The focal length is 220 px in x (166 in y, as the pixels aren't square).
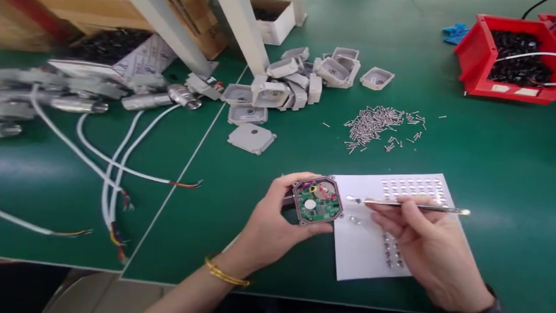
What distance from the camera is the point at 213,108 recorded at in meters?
0.470

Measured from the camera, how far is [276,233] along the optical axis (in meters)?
0.280

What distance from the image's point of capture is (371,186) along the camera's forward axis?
351mm

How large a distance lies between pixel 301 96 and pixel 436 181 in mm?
296

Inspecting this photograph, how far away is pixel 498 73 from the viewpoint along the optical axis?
0.327m

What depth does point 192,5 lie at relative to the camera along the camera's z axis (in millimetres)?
374

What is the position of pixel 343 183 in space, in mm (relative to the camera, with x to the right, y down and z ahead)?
(107, 56, 363)

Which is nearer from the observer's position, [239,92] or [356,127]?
[356,127]

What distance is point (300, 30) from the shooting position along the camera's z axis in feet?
1.838

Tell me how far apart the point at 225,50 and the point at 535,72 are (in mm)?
711

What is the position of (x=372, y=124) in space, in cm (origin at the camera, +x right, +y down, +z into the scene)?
(17.9, -7.8, 38.7)

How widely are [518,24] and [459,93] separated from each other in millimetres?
268

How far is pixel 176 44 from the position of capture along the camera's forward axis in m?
0.394

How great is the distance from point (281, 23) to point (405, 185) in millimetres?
541

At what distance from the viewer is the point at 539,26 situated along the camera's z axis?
300mm

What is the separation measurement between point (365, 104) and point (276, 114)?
18.5 centimetres

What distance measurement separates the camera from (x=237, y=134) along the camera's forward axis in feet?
1.313

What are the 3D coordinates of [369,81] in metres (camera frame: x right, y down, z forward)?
(0.193, -0.212, 0.412)

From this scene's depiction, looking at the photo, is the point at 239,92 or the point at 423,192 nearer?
the point at 423,192

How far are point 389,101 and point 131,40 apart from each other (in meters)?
0.546
